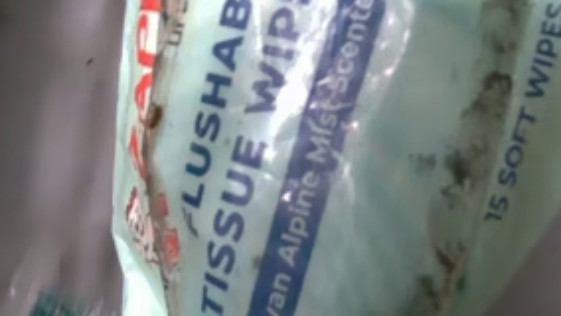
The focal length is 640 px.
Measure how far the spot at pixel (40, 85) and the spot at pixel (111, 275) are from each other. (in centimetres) Just about 3.9 centimetres.
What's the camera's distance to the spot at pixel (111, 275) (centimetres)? 12.7 centimetres, roughly.
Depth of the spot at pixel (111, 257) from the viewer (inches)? Close to 5.0 inches.
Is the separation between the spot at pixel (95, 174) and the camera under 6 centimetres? No.
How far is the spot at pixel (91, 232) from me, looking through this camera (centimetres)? Looks like 12.7 centimetres.
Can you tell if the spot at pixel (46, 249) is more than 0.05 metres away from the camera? Yes.
